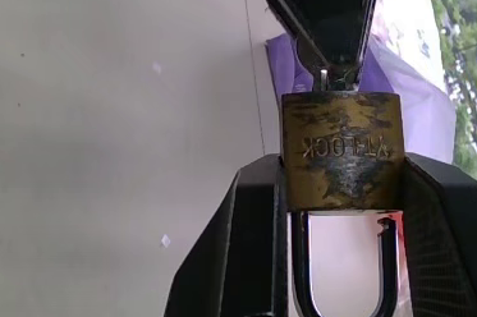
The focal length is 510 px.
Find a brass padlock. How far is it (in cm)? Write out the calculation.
Location: (344, 154)
Opposite edges: (283, 151), (403, 151)
Size in the image = 403 - 283 = 120 px
Actual size ≈ 2.4 cm
Depth = focal length · actual size / size in the image = 510 · 2.4 / 120 = 10.2 cm
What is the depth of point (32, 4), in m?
0.194
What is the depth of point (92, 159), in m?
0.196
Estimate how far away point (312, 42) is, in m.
0.105
